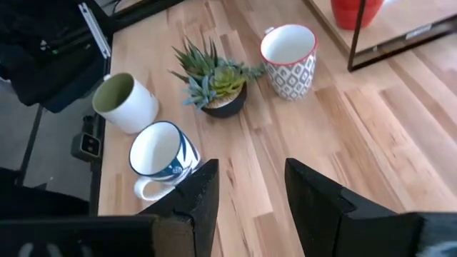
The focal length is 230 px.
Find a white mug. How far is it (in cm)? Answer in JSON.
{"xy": [113, 99], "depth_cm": 48.1}
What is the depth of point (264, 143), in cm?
39.7
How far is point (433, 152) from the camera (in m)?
0.316
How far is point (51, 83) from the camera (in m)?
1.143
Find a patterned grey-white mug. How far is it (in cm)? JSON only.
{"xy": [289, 42], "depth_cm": 37.9}
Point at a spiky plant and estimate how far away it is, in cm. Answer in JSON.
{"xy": [202, 93], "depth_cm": 37.4}
